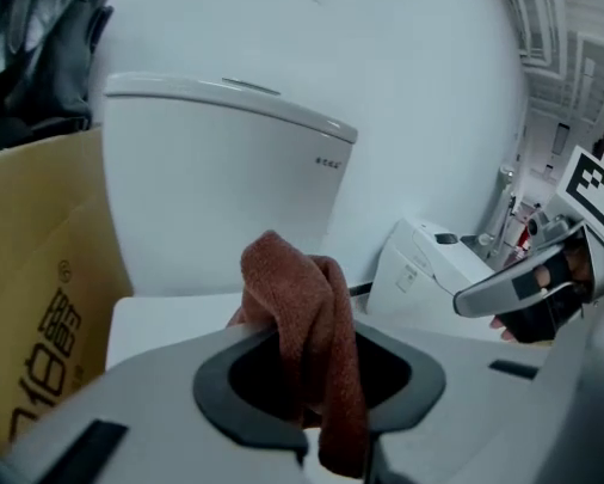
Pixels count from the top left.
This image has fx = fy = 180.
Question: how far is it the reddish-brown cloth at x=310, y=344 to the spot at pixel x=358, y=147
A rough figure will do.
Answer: 56 cm or so.

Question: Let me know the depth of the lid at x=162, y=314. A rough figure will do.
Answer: I'd say 21 cm.

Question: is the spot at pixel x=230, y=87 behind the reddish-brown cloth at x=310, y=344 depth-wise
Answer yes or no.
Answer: yes

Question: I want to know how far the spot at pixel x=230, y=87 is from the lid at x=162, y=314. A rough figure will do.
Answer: About 30 cm, straight-line.

